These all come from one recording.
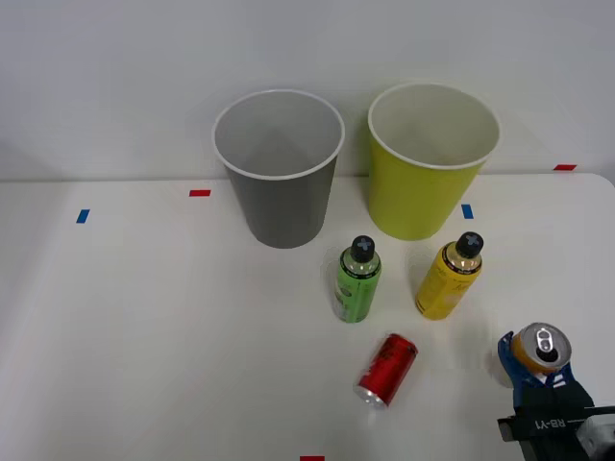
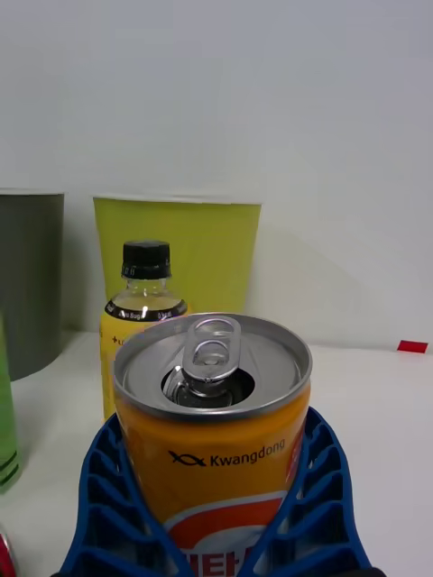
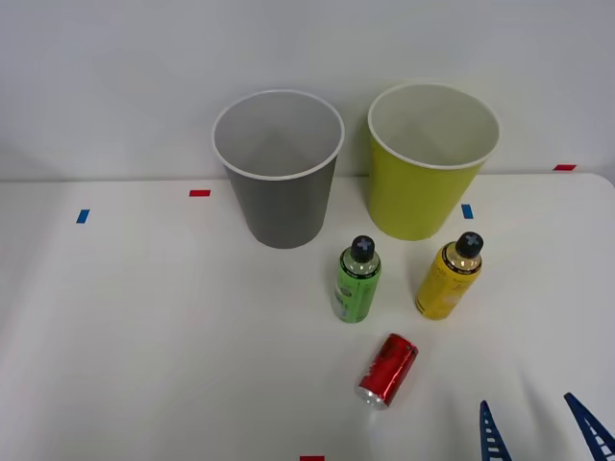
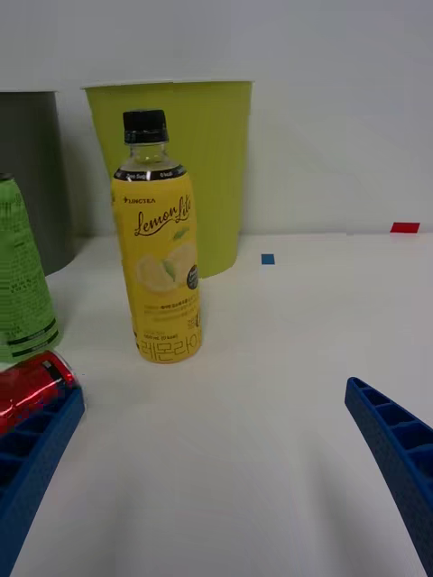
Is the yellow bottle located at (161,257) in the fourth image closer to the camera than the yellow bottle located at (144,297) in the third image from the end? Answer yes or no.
no
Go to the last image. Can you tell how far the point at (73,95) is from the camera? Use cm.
50.5
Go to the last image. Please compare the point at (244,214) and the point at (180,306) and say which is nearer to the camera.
point at (180,306)
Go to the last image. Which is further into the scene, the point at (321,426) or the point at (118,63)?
point at (118,63)
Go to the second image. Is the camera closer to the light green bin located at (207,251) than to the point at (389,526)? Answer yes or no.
no
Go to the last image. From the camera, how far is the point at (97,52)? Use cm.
47.8
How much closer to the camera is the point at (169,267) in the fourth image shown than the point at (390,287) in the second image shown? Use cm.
26.6
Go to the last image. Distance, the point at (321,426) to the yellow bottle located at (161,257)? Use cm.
17.3
